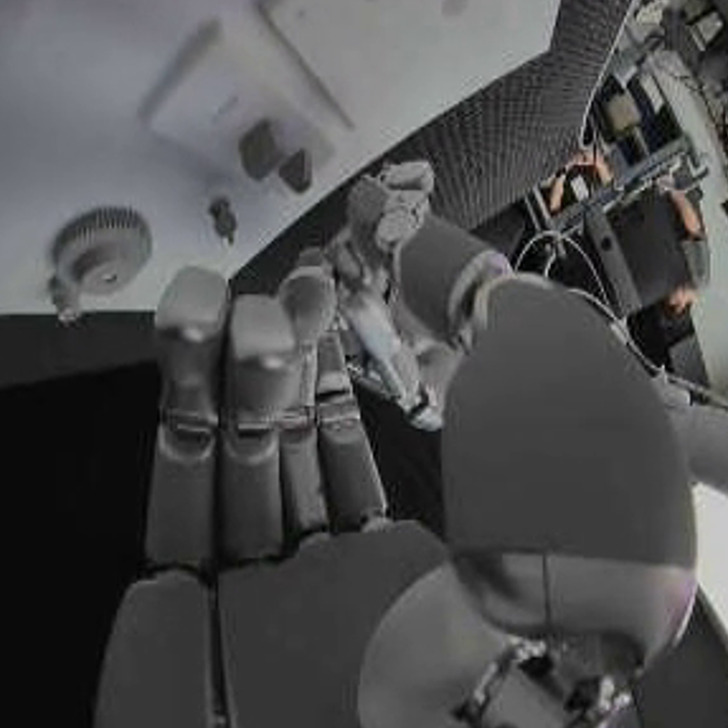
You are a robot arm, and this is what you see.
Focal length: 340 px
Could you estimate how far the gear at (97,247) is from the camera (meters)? Along the camera's viewing axis, the gear at (97,247) is 0.156 m out.
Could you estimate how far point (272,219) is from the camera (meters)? Along the camera's viewing axis, point (272,219) is 0.272 m out.
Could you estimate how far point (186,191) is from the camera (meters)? Along the camera's viewing axis, point (186,191) is 0.182 m out.
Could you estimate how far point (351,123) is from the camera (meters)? Along the camera's viewing axis, point (351,123) is 0.201 m out.
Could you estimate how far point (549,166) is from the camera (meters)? Along the camera's viewing axis, point (549,166) is 0.500 m out.
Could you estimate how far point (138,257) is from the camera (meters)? Along the camera's viewing axis, point (138,257) is 0.183 m out.
